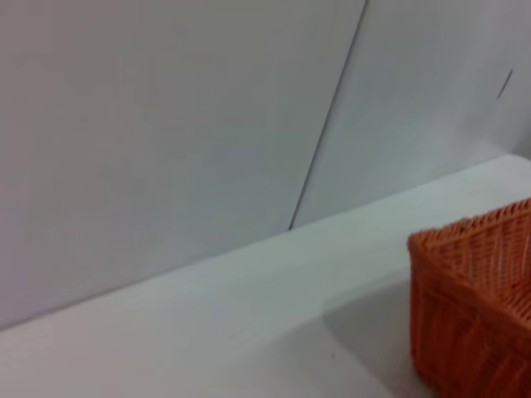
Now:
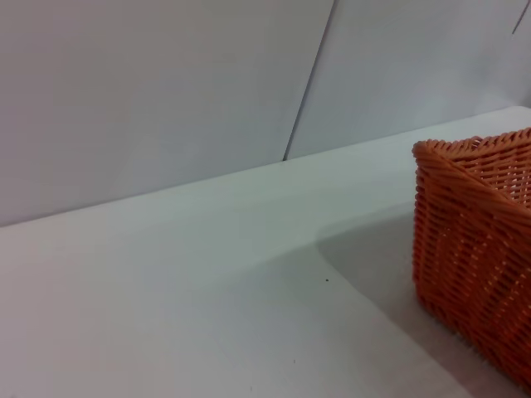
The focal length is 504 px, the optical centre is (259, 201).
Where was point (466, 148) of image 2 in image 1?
[455, 233]
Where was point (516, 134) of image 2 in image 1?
[501, 212]
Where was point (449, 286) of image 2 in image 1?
[442, 364]
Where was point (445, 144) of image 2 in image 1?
[435, 233]
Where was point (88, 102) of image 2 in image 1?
[123, 205]
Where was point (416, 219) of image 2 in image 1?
[412, 303]
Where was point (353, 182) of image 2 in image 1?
[354, 248]
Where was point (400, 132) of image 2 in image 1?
[396, 191]
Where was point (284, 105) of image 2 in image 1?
[291, 184]
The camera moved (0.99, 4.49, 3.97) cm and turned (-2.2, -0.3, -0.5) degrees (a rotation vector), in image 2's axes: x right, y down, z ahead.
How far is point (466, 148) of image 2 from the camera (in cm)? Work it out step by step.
In image 1: (455, 233)
Lens distortion: small
Corrected for the turn = (455, 233) rotated by (2.2, 0.3, 0.5) degrees = (457, 215)
Shift in y = 215 − 148 = 67 px
Pixels from centre = 215 − 201 = 14 px
Depth = (focal length × move down − pixels from centre × move ahead) ÷ shift = (504 × 4.49 − 14 × 3.97) ÷ 67 = (2262.96 − 55.58) ÷ 67 = 2207.38 ÷ 67 = 32.9 cm
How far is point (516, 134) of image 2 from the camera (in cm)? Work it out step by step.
In image 1: (501, 212)
Lens distortion: small
Corrected for the turn = (501, 212) rotated by (2.2, 0.3, 0.5) degrees = (504, 195)
Shift in y = 195 − 134 = 61 px
Pixels from centre = 195 − 201 = -6 px
Depth = (focal length × move down − pixels from centre × move ahead) ÷ shift = (504 × 4.49 − (-6) × 3.97) ÷ 61 = (2262.96 − (-23.82)) ÷ 61 = 2286.78 ÷ 61 = 37.5 cm
